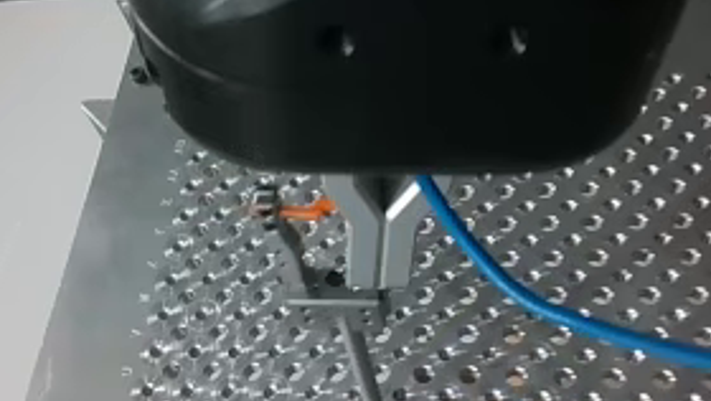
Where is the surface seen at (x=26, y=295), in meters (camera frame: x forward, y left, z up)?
(1.258, 0.546, -0.158)

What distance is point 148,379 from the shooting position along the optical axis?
1.190 feet

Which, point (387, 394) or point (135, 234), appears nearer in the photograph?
point (387, 394)

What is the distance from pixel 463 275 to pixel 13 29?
4.990 feet

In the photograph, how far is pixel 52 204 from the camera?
1.350 m

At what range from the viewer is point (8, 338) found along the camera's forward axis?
121.4 cm

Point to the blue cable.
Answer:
(562, 313)

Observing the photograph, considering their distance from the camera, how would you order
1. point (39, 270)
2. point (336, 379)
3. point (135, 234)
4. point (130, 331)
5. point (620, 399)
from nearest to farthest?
point (620, 399), point (336, 379), point (130, 331), point (135, 234), point (39, 270)

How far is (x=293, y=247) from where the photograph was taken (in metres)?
0.223

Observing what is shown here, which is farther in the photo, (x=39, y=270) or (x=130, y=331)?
(x=39, y=270)

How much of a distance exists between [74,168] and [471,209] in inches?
45.18

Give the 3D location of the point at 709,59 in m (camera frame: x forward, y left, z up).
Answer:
(0.426, -0.189, 0.075)

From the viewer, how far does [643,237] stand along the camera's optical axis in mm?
371

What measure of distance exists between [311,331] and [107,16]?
1.394m

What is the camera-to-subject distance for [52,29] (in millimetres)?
1599

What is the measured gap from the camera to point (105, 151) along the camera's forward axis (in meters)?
0.452

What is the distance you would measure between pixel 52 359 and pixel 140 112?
0.526ft

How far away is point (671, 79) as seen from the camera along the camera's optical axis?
426 mm
